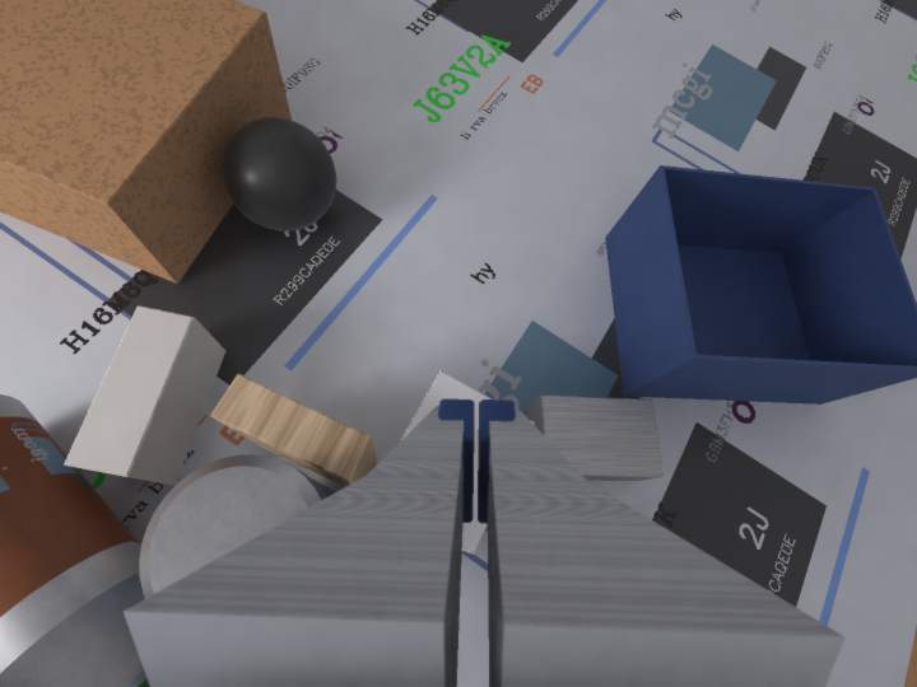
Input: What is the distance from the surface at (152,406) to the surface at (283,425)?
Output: Roughly 0.08 m
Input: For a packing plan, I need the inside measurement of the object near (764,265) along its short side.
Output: Roughly 0.12 m
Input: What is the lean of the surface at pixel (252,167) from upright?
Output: Roughly 55°
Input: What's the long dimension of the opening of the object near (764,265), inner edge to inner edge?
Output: Roughly 0.14 m
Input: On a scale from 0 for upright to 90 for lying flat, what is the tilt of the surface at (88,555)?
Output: Roughly 37°
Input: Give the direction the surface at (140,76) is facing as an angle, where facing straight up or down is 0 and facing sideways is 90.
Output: Roughly 0°
